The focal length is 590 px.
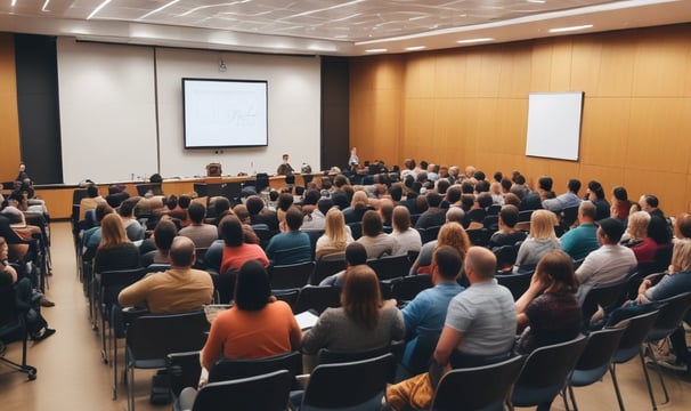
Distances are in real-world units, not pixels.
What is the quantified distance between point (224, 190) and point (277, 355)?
10414 millimetres

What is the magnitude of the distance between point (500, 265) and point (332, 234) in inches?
72.2

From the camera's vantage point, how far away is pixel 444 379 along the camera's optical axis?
306cm

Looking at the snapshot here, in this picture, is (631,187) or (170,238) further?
(631,187)

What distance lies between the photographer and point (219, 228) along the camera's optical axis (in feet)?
18.1

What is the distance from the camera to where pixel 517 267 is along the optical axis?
18.4 ft

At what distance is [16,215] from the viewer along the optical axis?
7.65 meters

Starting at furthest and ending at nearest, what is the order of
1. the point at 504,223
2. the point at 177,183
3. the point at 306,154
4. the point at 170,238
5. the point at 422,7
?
the point at 306,154
the point at 177,183
the point at 422,7
the point at 504,223
the point at 170,238

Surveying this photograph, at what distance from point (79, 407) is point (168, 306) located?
1283 millimetres

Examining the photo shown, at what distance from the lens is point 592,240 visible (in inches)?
240

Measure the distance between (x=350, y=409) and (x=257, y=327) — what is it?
26.9 inches

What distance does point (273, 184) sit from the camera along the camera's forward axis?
15875mm

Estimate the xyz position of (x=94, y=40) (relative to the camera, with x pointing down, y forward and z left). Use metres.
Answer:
(-3.94, 14.11, 6.01)

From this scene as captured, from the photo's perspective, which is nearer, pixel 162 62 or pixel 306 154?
pixel 162 62

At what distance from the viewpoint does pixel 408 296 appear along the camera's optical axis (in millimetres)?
5059

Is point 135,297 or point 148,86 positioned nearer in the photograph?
point 135,297

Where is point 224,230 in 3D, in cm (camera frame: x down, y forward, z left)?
(21, 517, 106)

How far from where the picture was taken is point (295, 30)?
14.2m

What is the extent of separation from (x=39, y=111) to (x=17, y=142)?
36.8 inches

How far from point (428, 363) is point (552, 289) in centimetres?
90

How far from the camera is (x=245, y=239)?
242 inches

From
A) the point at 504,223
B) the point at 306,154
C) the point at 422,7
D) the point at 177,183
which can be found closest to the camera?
the point at 504,223

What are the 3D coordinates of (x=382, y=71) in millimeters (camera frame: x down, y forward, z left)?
(-4282, 18875, -1184)
